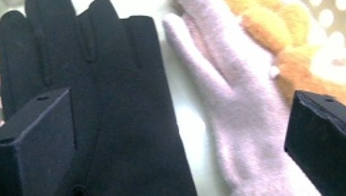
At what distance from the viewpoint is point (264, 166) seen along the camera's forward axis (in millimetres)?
142

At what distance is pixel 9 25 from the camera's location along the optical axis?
0.17m

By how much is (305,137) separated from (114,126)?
0.307 ft

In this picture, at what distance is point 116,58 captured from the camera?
0.17m

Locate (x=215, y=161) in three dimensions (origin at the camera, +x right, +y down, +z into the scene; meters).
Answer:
(0.026, 0.038, 0.174)

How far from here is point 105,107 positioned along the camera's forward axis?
15.4 centimetres

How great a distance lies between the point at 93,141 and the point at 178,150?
0.148 feet

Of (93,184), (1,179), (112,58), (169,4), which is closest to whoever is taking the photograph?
(1,179)

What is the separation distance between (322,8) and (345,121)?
0.382ft

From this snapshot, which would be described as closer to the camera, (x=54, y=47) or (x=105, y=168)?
(x=105, y=168)

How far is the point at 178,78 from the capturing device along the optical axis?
190 mm

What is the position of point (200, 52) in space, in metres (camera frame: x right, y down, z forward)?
(0.016, -0.027, 0.173)

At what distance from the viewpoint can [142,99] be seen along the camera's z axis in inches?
6.26

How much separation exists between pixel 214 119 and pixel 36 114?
0.363 ft

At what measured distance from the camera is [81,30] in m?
0.18

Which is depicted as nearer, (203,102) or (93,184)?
(93,184)

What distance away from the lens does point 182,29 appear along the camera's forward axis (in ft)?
0.59
